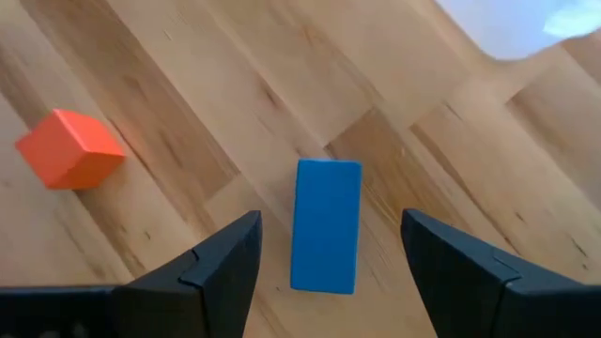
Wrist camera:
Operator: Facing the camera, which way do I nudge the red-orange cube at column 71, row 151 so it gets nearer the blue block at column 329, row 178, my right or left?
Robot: left
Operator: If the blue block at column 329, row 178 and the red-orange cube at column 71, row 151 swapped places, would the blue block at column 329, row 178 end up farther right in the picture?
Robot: no
